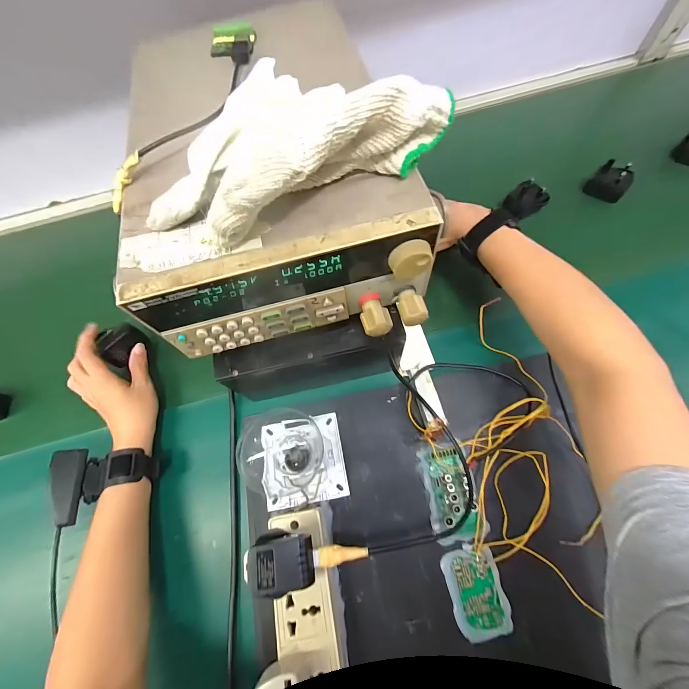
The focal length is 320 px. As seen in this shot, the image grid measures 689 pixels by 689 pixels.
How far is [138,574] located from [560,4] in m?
0.972

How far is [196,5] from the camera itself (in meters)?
0.579

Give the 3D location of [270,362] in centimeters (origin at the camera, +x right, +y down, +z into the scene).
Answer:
(-6.8, 1.7, 29.3)

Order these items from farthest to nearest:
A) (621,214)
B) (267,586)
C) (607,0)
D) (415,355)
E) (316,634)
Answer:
1. (607,0)
2. (621,214)
3. (415,355)
4. (316,634)
5. (267,586)

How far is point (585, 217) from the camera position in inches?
19.85

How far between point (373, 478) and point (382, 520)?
1.63 inches

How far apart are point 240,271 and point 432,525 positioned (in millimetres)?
299

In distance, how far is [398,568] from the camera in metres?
0.309

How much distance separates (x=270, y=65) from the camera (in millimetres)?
183

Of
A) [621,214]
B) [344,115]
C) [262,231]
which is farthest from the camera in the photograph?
[621,214]

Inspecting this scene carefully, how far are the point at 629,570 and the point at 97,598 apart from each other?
38.1 cm

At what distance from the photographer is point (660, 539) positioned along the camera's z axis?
170 mm

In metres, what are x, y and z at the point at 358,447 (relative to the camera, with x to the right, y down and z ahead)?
(0.016, 0.115, 0.353)

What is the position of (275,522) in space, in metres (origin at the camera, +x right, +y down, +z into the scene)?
(-0.067, 0.171, 0.304)

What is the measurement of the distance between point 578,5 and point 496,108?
166 mm

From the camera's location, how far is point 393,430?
356 millimetres

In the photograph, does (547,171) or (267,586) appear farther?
(547,171)

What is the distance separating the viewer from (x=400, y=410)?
0.362m

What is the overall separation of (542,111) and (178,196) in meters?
0.639

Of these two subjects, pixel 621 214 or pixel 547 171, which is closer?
pixel 621 214

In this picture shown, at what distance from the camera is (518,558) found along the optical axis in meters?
0.330

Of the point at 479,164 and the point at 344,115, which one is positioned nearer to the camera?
the point at 344,115

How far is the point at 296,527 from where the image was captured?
0.303 meters
